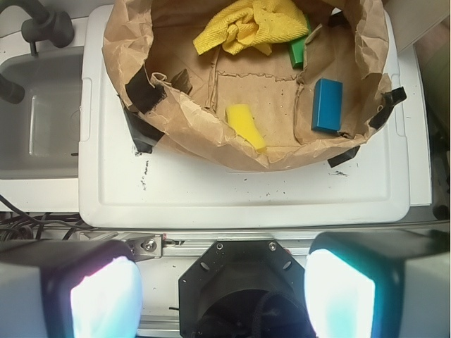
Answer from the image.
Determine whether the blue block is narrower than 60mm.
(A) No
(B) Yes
(B)

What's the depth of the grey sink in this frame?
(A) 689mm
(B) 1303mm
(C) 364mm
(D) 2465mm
(C)

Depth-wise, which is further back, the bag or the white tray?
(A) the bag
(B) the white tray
(B)

